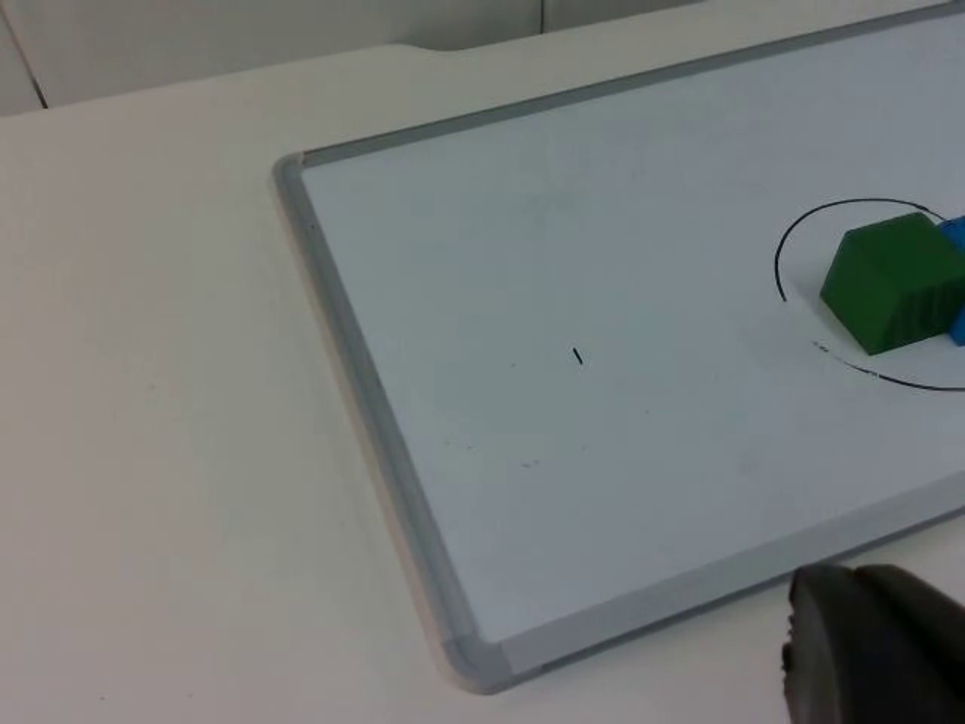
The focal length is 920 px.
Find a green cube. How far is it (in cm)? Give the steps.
Location: (893, 282)
Edge pixels: (877, 225), (913, 340)
Apparent size = sqrt((913 - 877)**2 + (340 - 225)**2) = 121 px
Physical size ~ 6.5 cm
Distance from the camera = focal length * physical size / apparent size = 920 * 6.5 / 121 = 49.4 cm
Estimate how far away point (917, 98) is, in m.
0.66
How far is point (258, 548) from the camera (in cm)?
43.4
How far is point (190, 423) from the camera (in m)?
0.48
